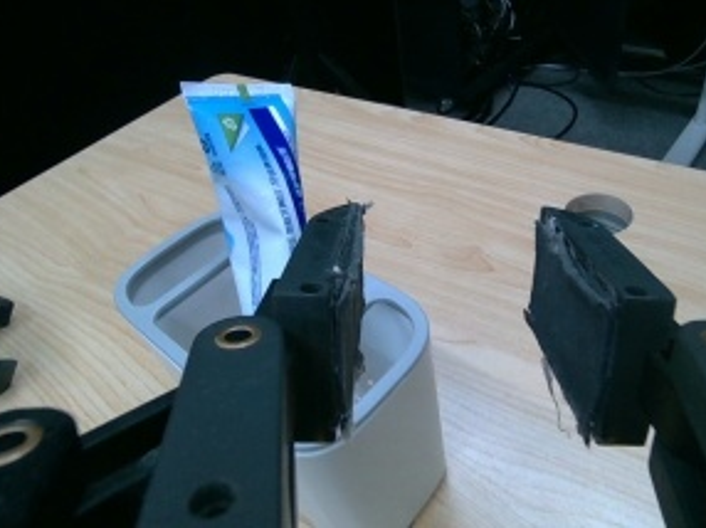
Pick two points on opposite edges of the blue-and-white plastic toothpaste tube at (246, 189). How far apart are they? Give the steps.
Actual span ≈ 3.6 cm
Edge pixels: (217, 198), (299, 176)
Span in pixels = sqrt((299 - 217)^2 + (198 - 176)^2) = 85 px
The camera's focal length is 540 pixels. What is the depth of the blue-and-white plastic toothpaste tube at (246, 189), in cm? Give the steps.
Depth = focal length * actual span / span in pixels = 540 * 3.6 / 85 = 22.9 cm
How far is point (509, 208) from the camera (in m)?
0.43
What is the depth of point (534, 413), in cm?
29.4
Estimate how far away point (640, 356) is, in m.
0.08
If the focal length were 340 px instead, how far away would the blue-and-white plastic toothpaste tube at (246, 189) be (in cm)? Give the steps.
Depth = focal length * actual span / span in pixels = 340 * 3.6 / 85 = 14.4 cm
